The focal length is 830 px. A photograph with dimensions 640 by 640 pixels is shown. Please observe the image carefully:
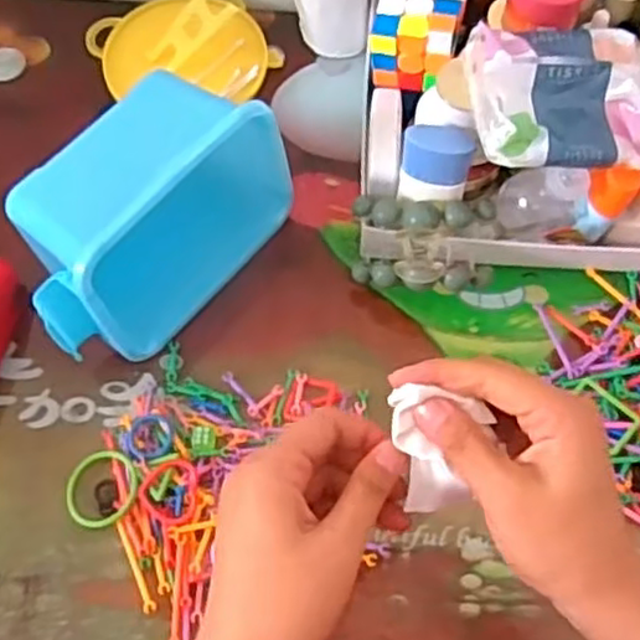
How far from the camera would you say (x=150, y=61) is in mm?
666

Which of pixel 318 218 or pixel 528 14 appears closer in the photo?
pixel 528 14

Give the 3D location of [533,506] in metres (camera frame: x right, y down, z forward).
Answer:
(0.089, 0.077, 0.347)

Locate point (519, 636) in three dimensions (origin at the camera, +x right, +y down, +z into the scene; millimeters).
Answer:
(122, 192, 513)

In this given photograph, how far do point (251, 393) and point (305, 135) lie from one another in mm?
242

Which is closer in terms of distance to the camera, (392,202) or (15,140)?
(392,202)

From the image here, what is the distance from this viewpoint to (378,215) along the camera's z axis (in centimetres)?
55.6

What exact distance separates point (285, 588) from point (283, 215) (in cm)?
32.9

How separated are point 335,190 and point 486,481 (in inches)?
13.31

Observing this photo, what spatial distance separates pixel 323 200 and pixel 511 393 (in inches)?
12.37

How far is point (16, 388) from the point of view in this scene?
0.591 m

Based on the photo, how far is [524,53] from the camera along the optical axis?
0.479m

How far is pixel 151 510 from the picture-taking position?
53.5 centimetres

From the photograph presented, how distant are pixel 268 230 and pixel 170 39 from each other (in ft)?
0.608

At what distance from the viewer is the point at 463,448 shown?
1.190 feet

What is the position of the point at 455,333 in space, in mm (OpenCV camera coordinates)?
(97, 9, 591)

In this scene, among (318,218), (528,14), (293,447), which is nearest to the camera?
(293,447)

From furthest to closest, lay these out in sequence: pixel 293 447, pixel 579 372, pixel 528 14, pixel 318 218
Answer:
pixel 318 218, pixel 579 372, pixel 528 14, pixel 293 447

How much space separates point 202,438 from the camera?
554 mm

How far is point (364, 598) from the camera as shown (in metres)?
0.526

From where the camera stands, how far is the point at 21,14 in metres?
0.713

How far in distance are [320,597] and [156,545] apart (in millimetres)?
215

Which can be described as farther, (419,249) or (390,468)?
(419,249)
